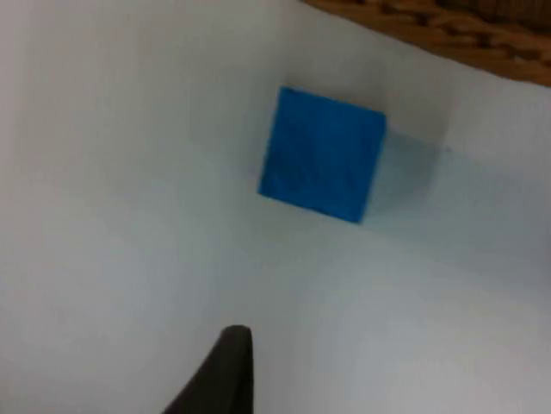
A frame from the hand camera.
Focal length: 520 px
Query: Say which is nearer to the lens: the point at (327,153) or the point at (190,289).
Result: the point at (327,153)
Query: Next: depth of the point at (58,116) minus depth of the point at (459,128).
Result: ~1.8 inches
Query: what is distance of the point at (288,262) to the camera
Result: ~11.5 inches
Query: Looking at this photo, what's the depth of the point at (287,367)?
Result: ~11.6 inches
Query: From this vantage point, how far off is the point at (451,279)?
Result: ~10.8 inches
